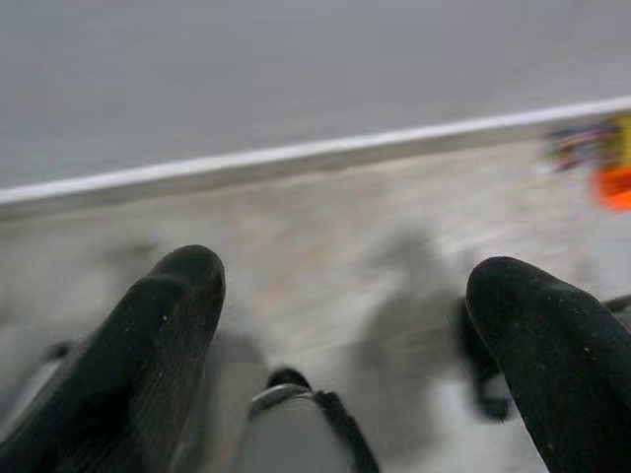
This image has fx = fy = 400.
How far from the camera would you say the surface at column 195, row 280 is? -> It's about 3.3 in away.
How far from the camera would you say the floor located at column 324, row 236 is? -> It's about 26.7 in away.
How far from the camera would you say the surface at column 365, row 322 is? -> It's about 26.0 in away.
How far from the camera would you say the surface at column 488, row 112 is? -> It's about 23.7 in away.
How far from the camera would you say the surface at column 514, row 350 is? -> It's about 3.3 in away.
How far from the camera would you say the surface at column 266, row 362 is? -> It's about 25.6 in away.
